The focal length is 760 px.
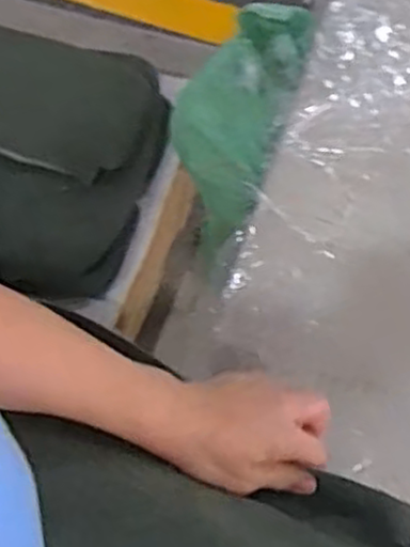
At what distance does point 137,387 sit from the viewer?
0.538 meters

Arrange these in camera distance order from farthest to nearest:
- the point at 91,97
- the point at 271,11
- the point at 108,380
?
the point at 91,97 → the point at 271,11 → the point at 108,380

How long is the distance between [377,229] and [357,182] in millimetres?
55

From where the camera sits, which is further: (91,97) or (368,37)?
(91,97)

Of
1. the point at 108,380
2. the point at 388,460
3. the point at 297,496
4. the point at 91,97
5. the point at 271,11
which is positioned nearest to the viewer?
the point at 108,380

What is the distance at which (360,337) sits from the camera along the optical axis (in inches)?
28.12

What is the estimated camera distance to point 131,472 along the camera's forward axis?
0.535 m

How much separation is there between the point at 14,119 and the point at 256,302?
895 mm

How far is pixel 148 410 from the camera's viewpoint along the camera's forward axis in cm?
54.1

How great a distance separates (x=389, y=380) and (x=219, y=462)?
0.721 ft

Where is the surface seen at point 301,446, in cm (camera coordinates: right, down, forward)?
(7.5, 13.4, 58.3)

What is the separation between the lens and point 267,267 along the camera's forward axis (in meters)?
0.743

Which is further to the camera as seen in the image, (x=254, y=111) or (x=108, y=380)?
(x=254, y=111)

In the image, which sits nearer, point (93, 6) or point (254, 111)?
point (254, 111)

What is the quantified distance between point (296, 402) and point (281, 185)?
0.847 feet

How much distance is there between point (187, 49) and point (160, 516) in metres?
1.408

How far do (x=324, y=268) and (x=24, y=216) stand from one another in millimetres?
741

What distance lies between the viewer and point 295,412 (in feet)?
1.956

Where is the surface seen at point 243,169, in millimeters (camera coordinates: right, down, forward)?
(47, -122, 895)

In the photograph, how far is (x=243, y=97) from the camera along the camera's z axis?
93.7cm

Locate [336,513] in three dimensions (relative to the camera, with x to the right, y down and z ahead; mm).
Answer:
(103, 187, 582)

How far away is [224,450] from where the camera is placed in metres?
0.554

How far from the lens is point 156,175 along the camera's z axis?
1456 millimetres
